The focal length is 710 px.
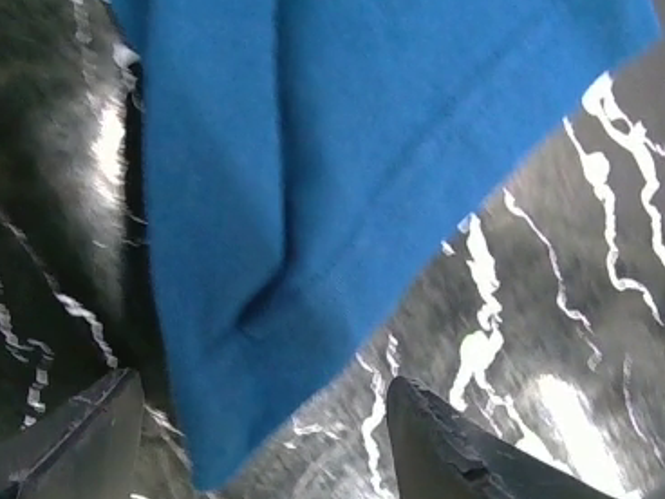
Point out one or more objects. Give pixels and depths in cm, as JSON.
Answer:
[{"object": "blue t-shirt", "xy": [362, 85], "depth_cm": 15.3}]

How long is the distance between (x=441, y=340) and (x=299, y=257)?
0.164 feet

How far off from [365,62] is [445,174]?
0.033m

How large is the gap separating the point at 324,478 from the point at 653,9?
0.139m

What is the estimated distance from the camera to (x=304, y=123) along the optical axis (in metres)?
0.148

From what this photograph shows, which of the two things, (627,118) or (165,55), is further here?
(627,118)

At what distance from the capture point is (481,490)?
0.299ft

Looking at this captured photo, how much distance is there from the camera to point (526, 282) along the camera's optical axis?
7.42 inches

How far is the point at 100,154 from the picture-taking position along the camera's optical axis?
14.2 cm

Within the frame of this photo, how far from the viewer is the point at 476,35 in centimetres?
16.4

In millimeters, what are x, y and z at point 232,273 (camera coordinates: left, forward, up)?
(21, 146, -5)

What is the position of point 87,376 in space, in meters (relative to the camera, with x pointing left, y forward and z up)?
(0.053, 0.147, -0.027)

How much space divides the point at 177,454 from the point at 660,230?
0.474 ft

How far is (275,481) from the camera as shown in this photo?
0.169m

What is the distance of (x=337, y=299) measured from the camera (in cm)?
16.1

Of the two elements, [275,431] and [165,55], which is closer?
[165,55]

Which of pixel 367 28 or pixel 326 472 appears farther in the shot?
pixel 326 472

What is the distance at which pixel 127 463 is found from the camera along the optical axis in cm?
13.5
